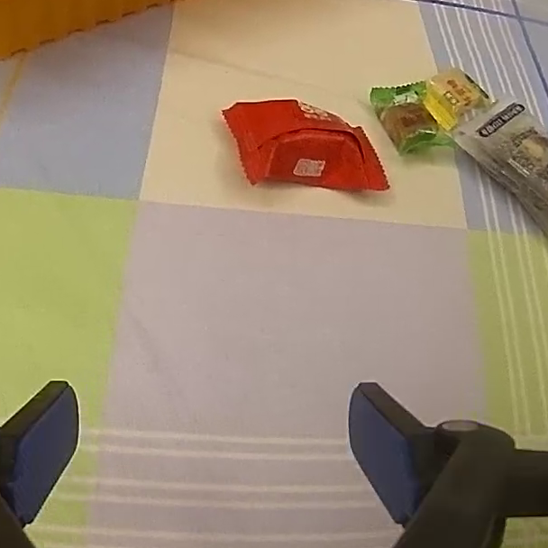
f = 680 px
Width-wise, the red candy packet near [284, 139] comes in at 34mm.
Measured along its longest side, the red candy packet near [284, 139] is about 61mm.
